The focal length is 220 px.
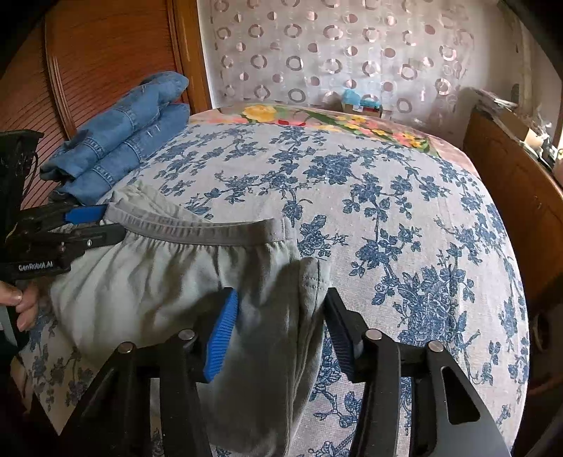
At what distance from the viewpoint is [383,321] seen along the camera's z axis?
0.13m

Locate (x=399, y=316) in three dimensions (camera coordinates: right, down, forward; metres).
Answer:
(0.083, 0.050, 0.130)

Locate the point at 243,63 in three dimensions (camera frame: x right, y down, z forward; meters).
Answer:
(-0.320, -1.635, 1.495)

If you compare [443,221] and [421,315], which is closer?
[421,315]

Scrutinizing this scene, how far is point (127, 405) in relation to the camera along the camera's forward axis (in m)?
0.04

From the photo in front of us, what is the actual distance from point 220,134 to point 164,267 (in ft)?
0.81

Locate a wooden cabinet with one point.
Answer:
(521, 197)

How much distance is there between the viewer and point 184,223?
167 mm

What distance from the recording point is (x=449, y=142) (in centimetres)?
136.9

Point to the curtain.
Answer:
(352, 53)

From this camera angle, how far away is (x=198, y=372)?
0.06 m

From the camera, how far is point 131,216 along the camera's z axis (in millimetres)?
177

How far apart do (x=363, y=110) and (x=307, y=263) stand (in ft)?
5.74

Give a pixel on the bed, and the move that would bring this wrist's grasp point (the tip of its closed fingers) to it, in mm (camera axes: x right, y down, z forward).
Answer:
(387,197), offset (111, -85, 77)

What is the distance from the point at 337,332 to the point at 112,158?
0.31 m

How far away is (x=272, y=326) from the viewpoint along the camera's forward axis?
0.388 ft

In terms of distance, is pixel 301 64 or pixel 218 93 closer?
pixel 301 64

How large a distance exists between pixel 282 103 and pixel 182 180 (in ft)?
6.35

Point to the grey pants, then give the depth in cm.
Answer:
(169, 281), 14.3 cm

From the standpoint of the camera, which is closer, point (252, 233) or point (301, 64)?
point (252, 233)

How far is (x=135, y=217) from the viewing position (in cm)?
17.7
